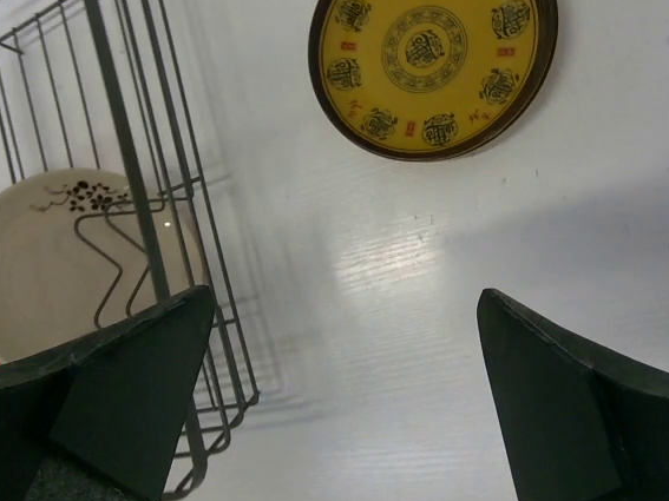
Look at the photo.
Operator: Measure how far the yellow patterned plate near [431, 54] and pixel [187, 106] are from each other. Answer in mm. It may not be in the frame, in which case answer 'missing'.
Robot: 201 millimeters
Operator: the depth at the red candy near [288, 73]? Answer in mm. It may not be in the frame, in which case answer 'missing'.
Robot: missing
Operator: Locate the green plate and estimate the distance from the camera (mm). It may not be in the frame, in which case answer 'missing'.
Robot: missing
